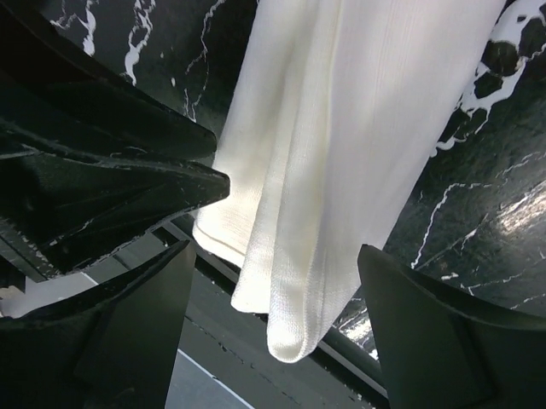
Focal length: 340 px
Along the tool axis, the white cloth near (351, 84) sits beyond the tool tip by 3.4 centimeters.
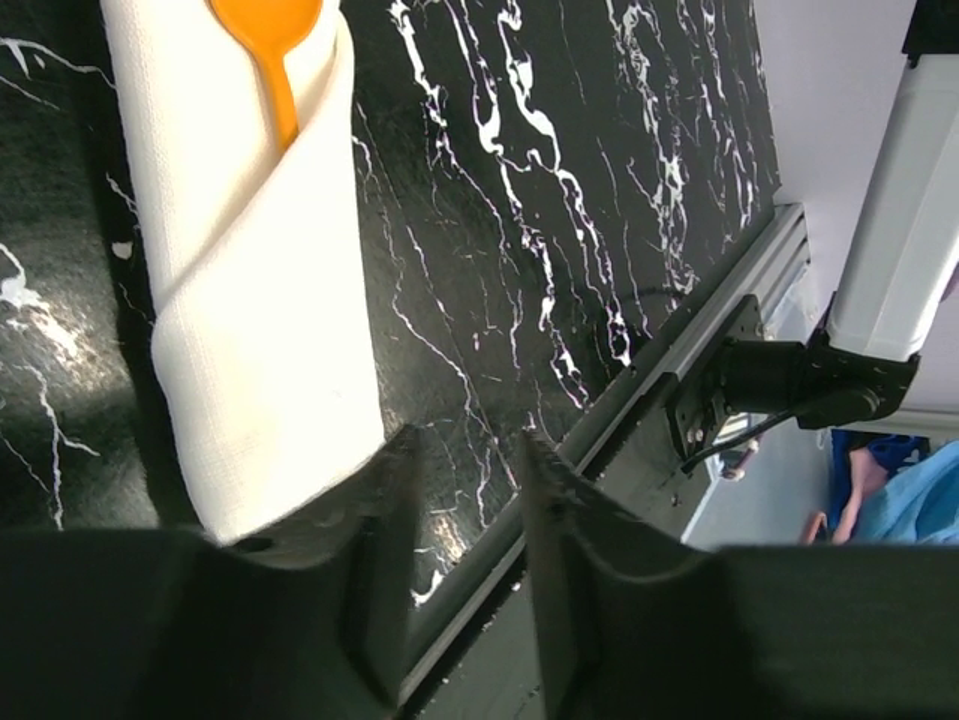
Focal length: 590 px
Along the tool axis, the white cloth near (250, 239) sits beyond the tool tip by 6.3 centimeters.
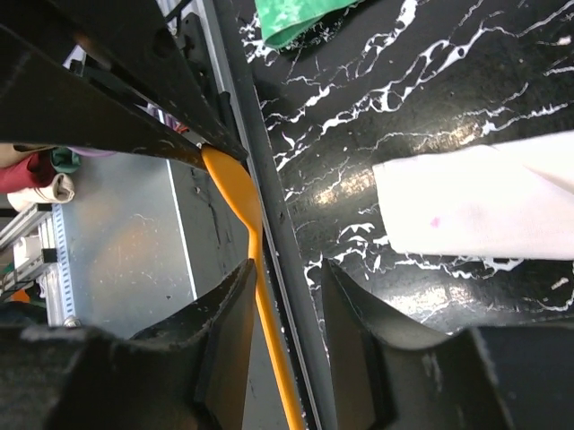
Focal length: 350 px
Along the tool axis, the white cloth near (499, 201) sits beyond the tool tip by 7.7 centimeters.
